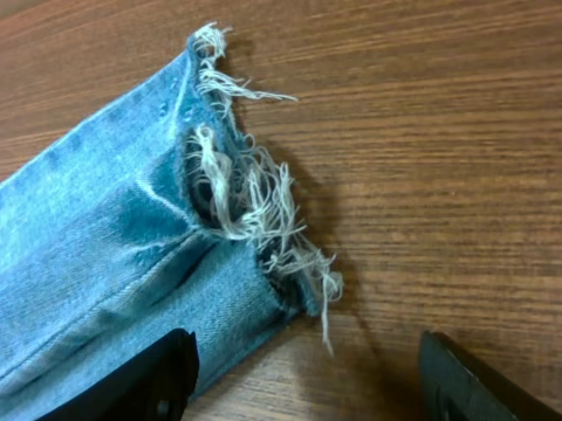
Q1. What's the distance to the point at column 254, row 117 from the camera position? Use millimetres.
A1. About 149 millimetres

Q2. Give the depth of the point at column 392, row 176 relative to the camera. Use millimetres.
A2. About 118 millimetres

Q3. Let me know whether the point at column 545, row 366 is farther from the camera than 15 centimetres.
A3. No

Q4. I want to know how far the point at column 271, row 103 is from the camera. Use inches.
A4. About 6 inches

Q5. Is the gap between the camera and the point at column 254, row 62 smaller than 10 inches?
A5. Yes

